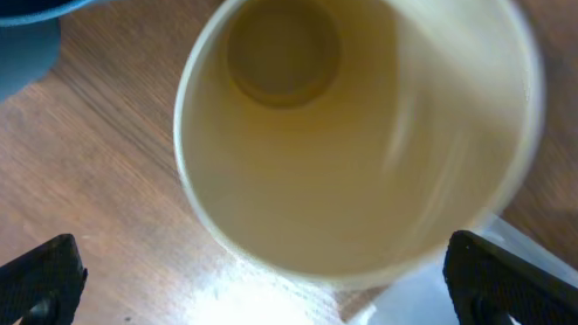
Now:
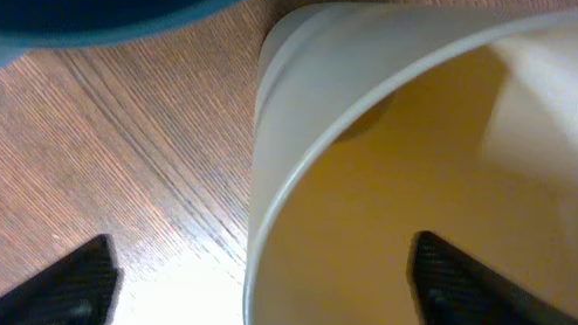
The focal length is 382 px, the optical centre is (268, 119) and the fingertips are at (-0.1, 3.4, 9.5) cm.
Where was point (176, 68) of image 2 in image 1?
[159, 71]
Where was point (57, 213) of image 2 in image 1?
[83, 215]
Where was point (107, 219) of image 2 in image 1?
[126, 214]
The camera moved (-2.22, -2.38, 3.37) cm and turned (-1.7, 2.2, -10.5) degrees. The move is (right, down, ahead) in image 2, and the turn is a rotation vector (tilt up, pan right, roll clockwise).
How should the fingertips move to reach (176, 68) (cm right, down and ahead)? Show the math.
Match in image 1: (159, 71)
Lens distortion: small
Corrected for the turn = (159, 71) rotated by (1.7, -2.2, 10.5) degrees = (154, 38)
Shift in y = 38 - 68 = -30 px
Pixels from centre = 38 - 119 = -81 px
Depth = (focal length * move down - pixels from centre * move ahead) / shift = (382 * (-2.38) - (-81) * 3.37) / (-30) = (-909.16 - (-272.97)) / (-30) = -636.19 / (-30) = 21.2 cm
Right of the camera = (x - centre x) * depth / focal length = (176 - 268) * 21.2 / 382 = -5.1 cm
Down from the camera = (y - centre y) * depth / focal length = (68 - 119) * 21.2 / 382 = -2.8 cm
From the fingertips = (right, down, depth) - fingertips = (-5.1, -2.8, 21.2) - (-0.1, 3.4, 9.5) = (-5.0, -6.2, 11.7) cm
Between the fingers? no
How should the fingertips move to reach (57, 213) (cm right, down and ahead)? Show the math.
Match in image 1: (83, 215)
Lens distortion: small
Corrected for the turn = (83, 215) rotated by (1.7, -2.2, 10.5) degrees = (52, 168)
Shift in y = 168 - 213 = -45 px
Pixels from centre = 168 - 119 = 49 px
Depth = (focal length * move down - pixels from centre * move ahead) / shift = (382 * (-2.38) - 49 * 3.37) / (-45) = (-909.16 - 165.13) / (-45) = -1074.29 / (-45) = 23.9 cm
Right of the camera ≈ -13.4 cm
Down from the camera ≈ 5.9 cm
From the fingertips = (right, down, depth) - fingertips = (-13.4, 5.9, 23.9) - (-0.1, 3.4, 9.5) = (-13.3, 2.5, 14.4) cm
Between the fingers? no
